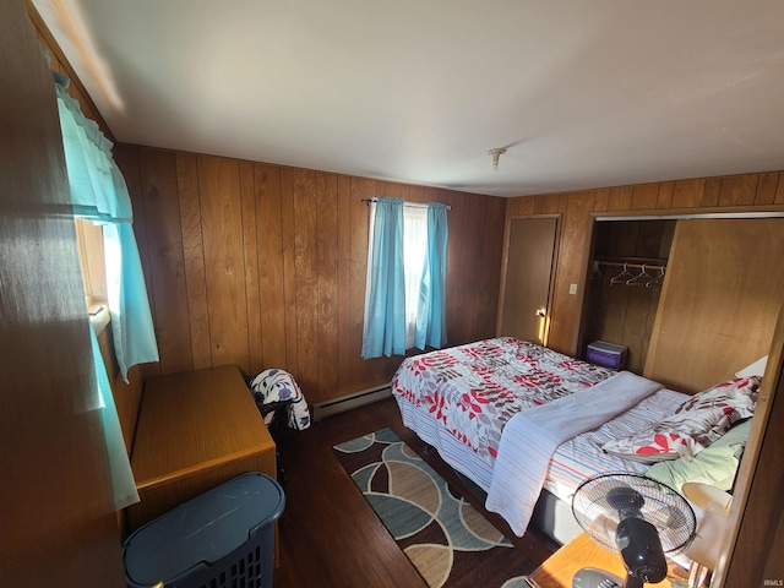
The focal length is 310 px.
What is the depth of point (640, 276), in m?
3.38
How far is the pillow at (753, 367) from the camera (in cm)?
193.8
